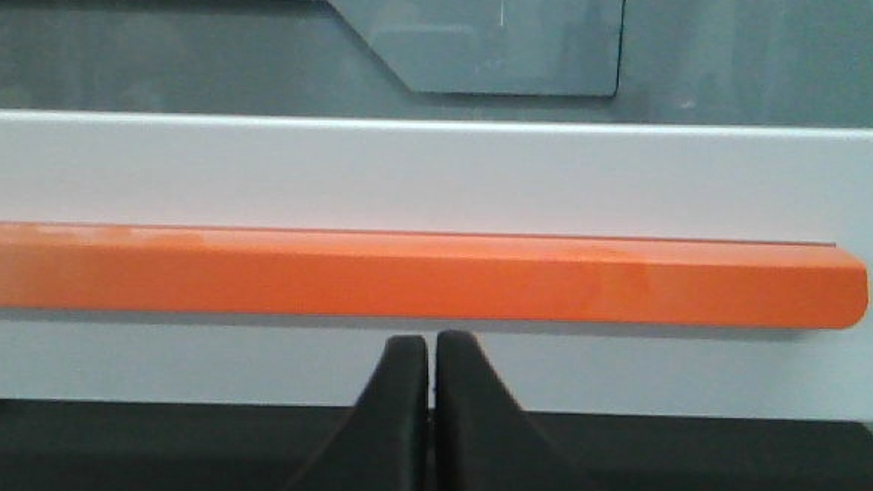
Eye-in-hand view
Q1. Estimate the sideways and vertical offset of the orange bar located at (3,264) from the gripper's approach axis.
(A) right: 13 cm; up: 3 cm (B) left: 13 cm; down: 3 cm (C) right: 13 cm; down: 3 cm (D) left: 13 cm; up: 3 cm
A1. B

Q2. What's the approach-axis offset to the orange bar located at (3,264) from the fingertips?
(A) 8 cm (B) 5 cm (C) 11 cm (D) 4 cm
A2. C

